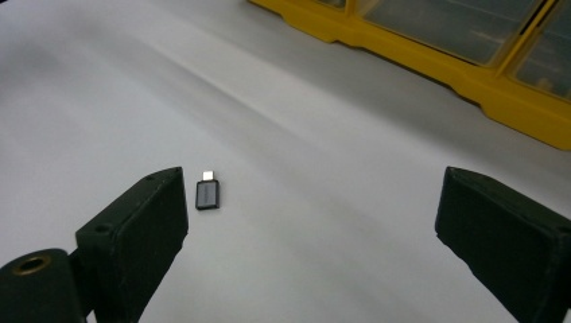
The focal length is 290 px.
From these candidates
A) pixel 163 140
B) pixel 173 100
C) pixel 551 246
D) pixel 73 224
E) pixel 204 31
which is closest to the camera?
pixel 551 246

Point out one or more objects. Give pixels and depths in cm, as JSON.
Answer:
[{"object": "small grey USB adapter", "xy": [208, 195], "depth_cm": 18.6}]

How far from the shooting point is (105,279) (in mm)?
60

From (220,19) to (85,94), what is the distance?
0.14 m

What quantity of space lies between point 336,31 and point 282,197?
6.07 inches

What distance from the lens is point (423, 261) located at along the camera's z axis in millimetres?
161

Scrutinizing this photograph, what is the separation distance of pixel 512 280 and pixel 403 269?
95mm

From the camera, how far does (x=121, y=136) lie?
0.732ft

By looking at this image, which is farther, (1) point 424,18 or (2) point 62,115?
(2) point 62,115

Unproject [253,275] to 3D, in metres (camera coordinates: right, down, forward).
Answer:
(-0.017, 0.064, 0.164)

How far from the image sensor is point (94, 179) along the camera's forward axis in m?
0.20

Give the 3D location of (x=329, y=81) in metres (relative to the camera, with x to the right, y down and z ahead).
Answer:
(0.036, -0.065, 0.238)

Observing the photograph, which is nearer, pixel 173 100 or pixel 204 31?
pixel 173 100

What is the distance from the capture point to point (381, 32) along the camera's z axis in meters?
0.23

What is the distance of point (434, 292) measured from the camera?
0.500 feet

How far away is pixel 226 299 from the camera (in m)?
0.16

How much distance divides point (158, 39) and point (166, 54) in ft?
0.09

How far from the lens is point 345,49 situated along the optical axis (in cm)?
25.8
